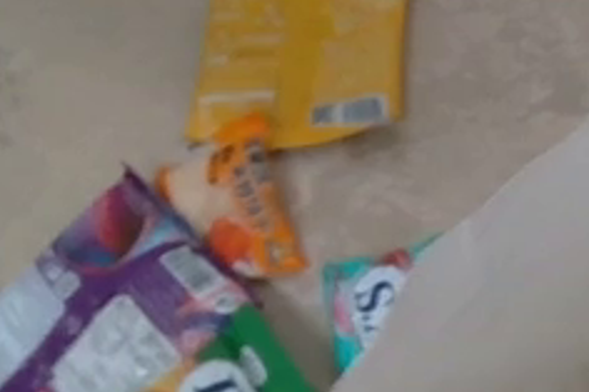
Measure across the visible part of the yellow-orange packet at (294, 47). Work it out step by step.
Actual span: about 12.5 cm
Endpoints: (206, 42), (400, 55)
Span in pixels = sqrt((400 - 206)^2 + (55 - 42)^2) = 194 px
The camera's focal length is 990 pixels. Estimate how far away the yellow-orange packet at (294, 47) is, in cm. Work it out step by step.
Distance = focal length * actual span / span in pixels = 990 * 12.5 / 194 = 63.8 cm
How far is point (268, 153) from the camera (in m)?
0.579
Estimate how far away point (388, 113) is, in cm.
56.3
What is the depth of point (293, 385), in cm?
45.8
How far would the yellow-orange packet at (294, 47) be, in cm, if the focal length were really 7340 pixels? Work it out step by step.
Distance = focal length * actual span / span in pixels = 7340 * 12.5 / 194 = 472.9 cm
